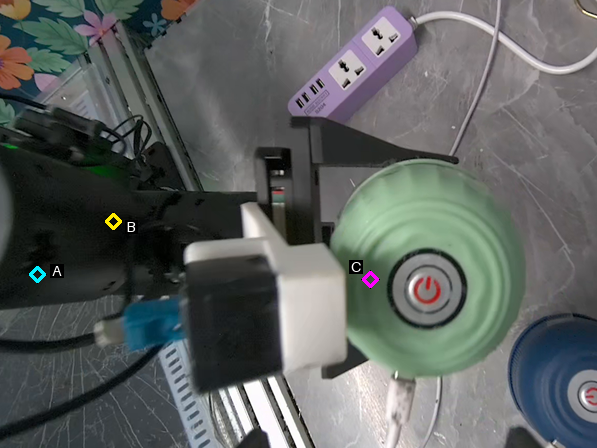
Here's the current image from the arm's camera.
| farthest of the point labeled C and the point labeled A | the point labeled A |
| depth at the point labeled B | 18 cm |
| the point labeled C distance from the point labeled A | 12 cm |
